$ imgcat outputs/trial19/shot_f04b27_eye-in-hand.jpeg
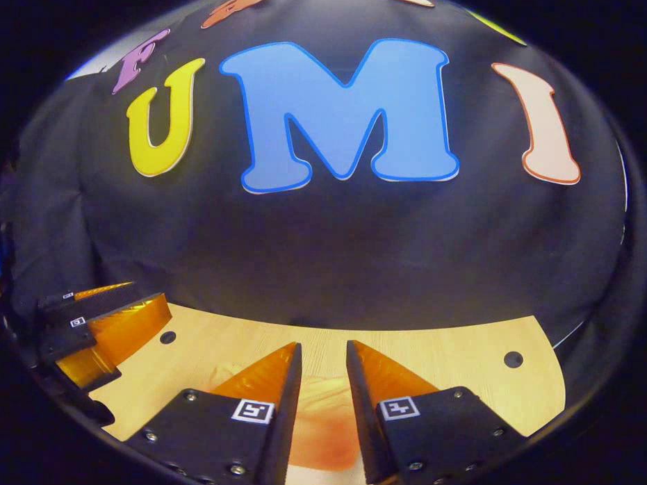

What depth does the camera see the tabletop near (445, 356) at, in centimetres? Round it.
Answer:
36 cm
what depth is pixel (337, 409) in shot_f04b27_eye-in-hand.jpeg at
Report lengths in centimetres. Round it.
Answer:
28 cm
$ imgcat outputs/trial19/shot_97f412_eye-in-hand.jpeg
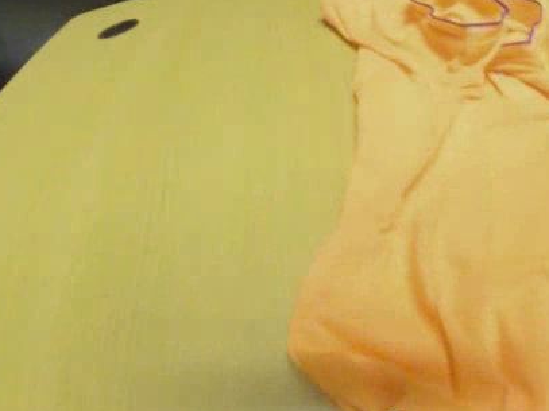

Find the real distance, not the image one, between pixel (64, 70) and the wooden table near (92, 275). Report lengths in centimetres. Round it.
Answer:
36 cm
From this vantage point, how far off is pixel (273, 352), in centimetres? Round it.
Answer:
17 cm
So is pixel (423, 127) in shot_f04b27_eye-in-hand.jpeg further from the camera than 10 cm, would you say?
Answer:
yep
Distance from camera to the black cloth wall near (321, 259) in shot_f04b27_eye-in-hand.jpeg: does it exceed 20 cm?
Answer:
yep
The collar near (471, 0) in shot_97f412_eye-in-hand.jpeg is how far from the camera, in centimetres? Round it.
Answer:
33 cm
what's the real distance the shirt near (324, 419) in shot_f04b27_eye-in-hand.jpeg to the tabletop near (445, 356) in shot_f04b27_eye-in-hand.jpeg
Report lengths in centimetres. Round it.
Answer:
28 cm
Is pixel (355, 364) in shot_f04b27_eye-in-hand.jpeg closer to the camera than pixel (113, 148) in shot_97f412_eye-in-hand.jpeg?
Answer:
yep
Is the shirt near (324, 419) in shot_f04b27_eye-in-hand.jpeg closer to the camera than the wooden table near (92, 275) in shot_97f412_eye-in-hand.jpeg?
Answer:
nope
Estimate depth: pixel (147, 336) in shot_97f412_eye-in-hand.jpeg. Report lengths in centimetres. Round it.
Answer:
19 cm
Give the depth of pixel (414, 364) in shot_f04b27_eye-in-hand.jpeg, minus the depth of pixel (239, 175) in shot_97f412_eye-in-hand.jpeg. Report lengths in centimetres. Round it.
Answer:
10 cm
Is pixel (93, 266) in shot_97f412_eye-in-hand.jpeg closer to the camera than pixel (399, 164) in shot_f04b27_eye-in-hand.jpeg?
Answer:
yep
